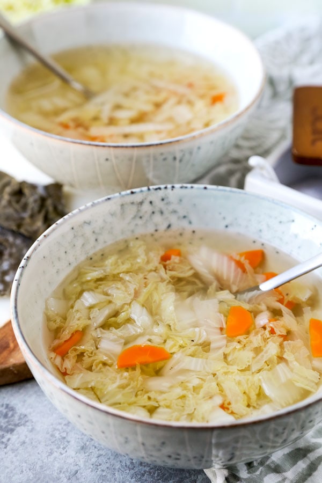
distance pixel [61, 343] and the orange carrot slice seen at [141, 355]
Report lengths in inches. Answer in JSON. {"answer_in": 1.7}
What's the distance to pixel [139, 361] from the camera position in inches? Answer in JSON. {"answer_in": 18.4}
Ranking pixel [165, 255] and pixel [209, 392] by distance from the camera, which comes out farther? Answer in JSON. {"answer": "pixel [165, 255]"}
